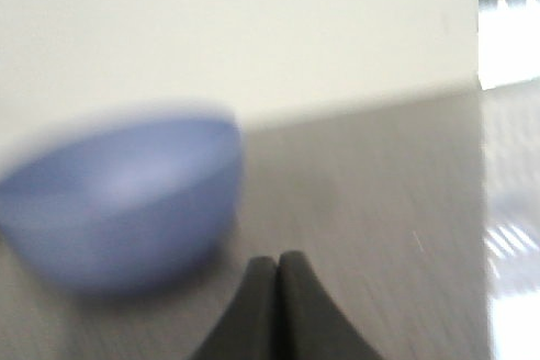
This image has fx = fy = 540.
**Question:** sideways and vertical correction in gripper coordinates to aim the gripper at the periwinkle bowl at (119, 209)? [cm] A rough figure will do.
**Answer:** left: 8 cm, then down: 5 cm

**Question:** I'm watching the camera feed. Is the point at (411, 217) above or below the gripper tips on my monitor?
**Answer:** above

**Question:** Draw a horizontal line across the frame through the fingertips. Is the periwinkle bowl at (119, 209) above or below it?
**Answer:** above

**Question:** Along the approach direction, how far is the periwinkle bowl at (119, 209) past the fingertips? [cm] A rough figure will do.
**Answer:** 14 cm

